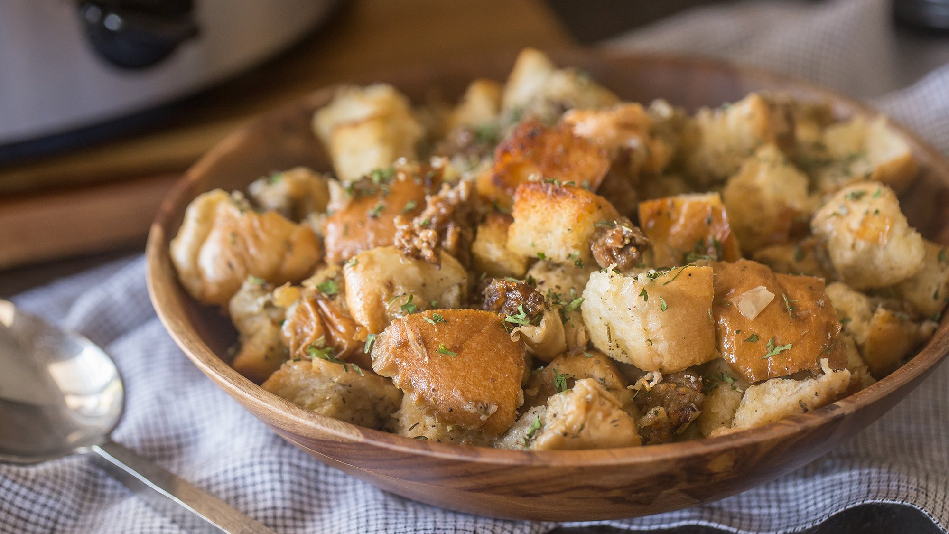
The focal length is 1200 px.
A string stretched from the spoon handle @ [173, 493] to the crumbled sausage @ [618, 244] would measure 13 cm.
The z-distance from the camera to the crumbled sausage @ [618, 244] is 28 cm.
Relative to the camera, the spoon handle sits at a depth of 31 cm.
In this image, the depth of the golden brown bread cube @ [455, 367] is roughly 27 cm.
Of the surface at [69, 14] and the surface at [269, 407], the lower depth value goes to the surface at [269, 407].
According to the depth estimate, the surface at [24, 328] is 35 cm from the camera.
